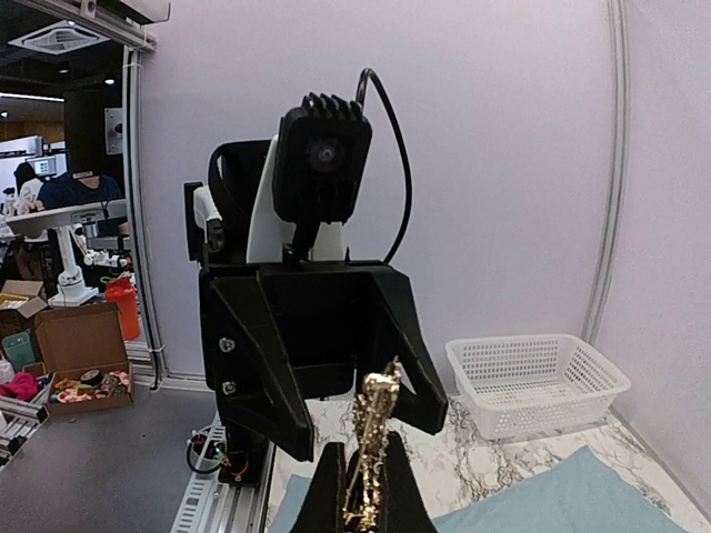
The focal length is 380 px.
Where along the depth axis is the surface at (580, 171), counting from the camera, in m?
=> 0.72 metres
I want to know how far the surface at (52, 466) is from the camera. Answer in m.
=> 0.47 metres
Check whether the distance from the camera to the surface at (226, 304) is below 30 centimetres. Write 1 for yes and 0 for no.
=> 1
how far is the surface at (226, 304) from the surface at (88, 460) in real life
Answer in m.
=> 0.64 metres
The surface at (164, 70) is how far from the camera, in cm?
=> 62 centimetres
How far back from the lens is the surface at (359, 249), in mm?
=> 746 millimetres
